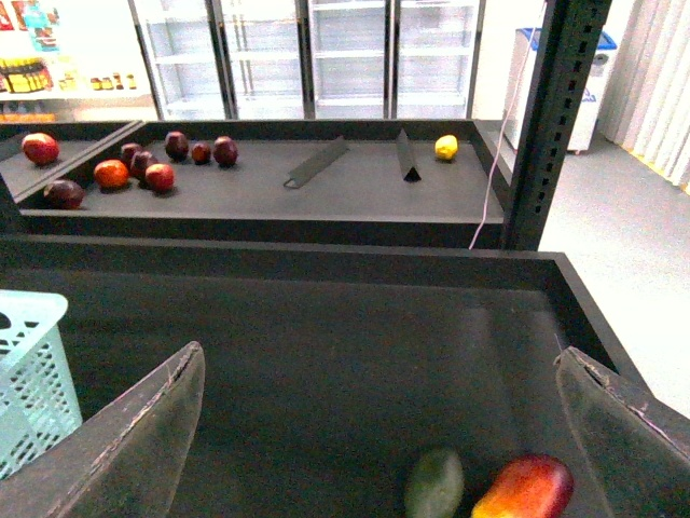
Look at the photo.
Q1. What is the depth value of the point at (x=57, y=180) (cm)? Roughly is fine. Spell it out.
A1. one hundred nine centimetres

Q2. What is the depth value of the point at (x=424, y=460) (cm)? Roughly is fine. Spell it out.
A2. forty-six centimetres

Q3. What is the depth value of the point at (x=534, y=345) (cm)? Roughly is fine. Spell it out.
A3. sixty-seven centimetres

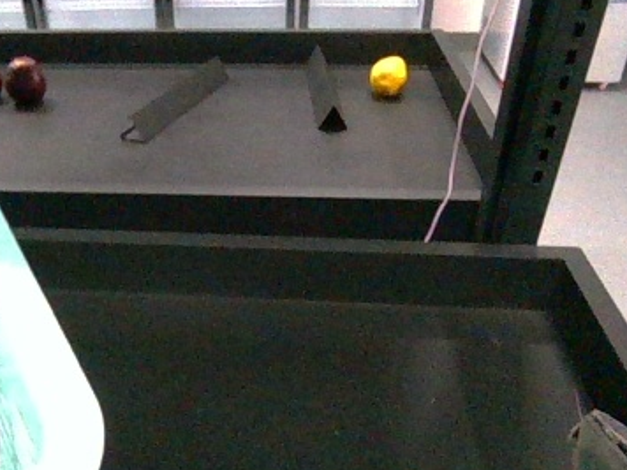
Q4. What is the depth value of the point at (x=439, y=330) (cm)? Roughly is fine. Spell it out.
A4. seventy-eight centimetres

Q5. What is the depth value of the point at (x=529, y=358) (cm)? Roughly is fine. Spell it out.
A5. seventy-five centimetres

Q6. What is the depth value of the point at (x=358, y=370) (cm)? Roughly is fine. Spell it out.
A6. seventy-one centimetres

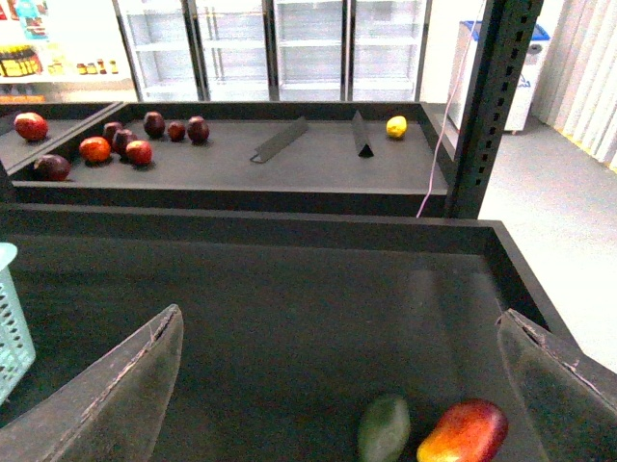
Q7. What is the depth value of the point at (x=486, y=185) (cm)? Roughly is fine. Spell it out.
A7. seventy-six centimetres

Q8. What is the depth value of the point at (x=122, y=389) (cm)? Roughly is fine. Spell it out.
A8. seven centimetres

Q9. What is the depth value of the point at (x=228, y=410) (cm)? Roughly is fine. Spell it out.
A9. fifty centimetres

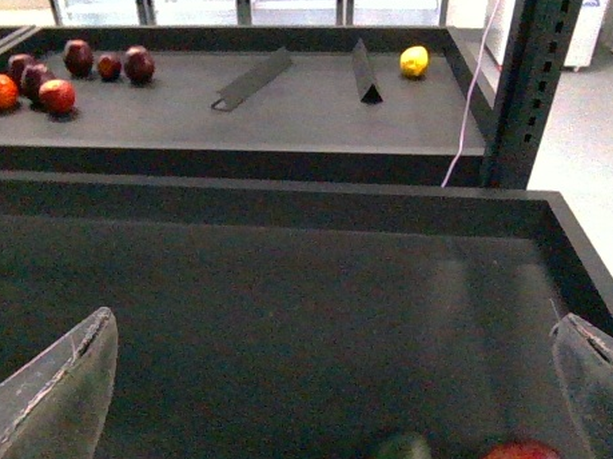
Q10. What is the depth value of the point at (x=378, y=390) (cm)? Roughly is fine. Spell it out.
A10. fifty-seven centimetres

Q11. What is the depth value of the point at (x=401, y=282) (cm)? Roughly is fine. Spell it out.
A11. seventy-two centimetres

Q12. What is the depth value of the point at (x=458, y=339) (cm)? Roughly is fine. Spell it out.
A12. sixty-three centimetres

